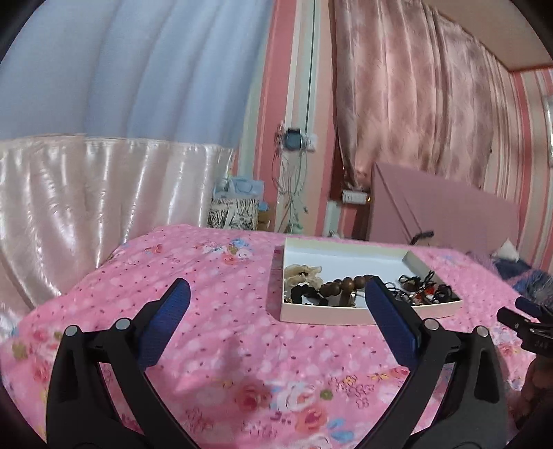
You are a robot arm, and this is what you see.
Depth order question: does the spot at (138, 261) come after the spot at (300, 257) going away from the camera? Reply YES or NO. NO
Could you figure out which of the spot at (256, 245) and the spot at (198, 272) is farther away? the spot at (256, 245)
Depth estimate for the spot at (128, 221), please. 42.9 cm
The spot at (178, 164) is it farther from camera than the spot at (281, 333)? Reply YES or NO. YES
